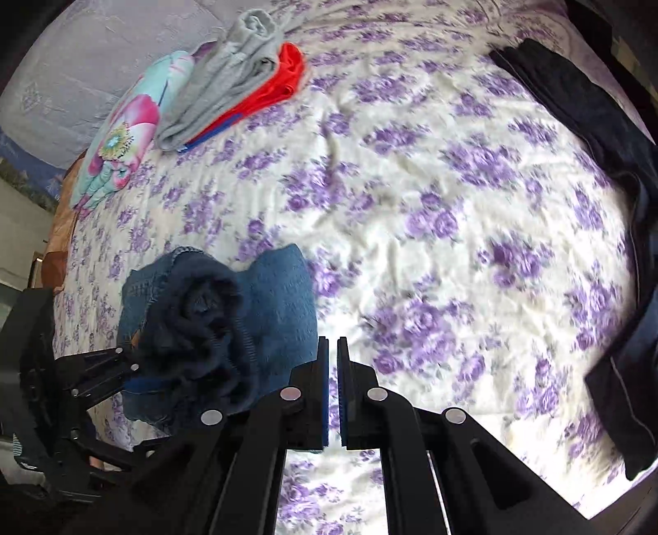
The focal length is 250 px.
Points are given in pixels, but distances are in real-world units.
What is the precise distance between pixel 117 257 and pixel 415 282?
0.455 metres

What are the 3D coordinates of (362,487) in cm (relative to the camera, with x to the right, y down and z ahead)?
(2.4, 15.3, 14.0)

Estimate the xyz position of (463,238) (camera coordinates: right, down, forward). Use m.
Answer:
(0.100, -0.031, 0.170)

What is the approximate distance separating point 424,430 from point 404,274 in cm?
12.4

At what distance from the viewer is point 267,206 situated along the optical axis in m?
0.234

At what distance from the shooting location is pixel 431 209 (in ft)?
0.602

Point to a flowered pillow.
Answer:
(123, 136)

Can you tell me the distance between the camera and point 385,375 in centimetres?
16.3

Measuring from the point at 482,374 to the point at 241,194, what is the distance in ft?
0.903

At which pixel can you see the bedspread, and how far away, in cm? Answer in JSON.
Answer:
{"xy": [432, 205], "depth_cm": 18.4}

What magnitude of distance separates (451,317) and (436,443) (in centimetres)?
10.9

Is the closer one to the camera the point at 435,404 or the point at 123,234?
the point at 435,404

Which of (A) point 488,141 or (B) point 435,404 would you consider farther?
(A) point 488,141

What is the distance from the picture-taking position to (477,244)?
16.6cm

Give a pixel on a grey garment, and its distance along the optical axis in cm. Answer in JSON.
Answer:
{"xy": [230, 82], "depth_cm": 24.5}

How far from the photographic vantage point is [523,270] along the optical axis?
14.7 cm

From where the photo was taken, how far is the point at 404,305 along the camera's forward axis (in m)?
0.172

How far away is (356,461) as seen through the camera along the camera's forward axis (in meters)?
0.148

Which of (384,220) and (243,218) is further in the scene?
(243,218)

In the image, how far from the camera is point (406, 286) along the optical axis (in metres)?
0.176
